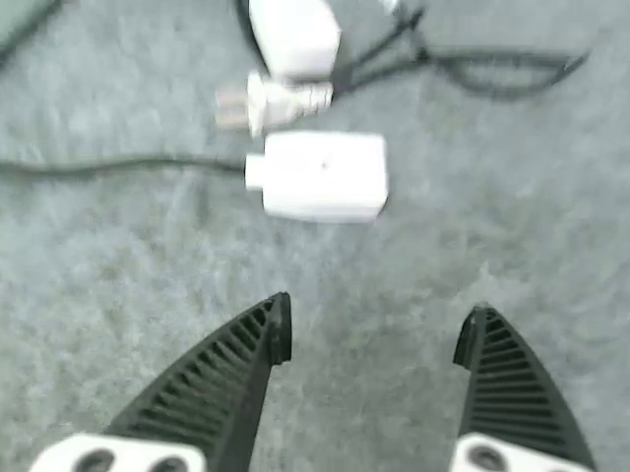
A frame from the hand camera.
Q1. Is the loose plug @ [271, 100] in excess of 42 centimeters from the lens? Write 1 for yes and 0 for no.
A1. 0

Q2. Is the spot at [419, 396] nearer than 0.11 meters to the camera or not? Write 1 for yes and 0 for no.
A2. 0

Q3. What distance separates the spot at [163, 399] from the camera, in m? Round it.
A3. 0.09 meters

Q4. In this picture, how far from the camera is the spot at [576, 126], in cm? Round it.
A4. 22 centimeters

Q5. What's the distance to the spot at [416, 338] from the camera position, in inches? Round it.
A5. 7 inches

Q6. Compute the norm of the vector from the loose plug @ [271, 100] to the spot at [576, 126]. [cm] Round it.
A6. 15 centimeters

